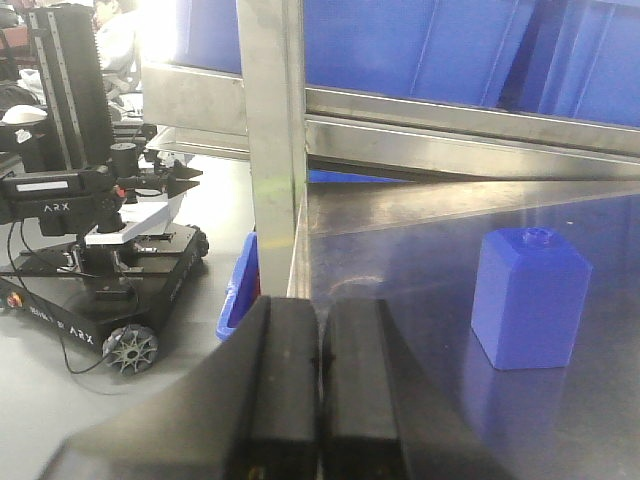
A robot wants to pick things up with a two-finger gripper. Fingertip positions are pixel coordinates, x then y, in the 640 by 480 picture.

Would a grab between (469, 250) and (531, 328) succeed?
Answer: Yes

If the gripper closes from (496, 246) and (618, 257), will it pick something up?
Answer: No

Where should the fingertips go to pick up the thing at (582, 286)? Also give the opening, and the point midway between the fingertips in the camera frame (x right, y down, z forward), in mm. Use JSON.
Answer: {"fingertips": [[462, 278], [600, 296]], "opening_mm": 73, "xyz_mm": [128, 40, 286]}

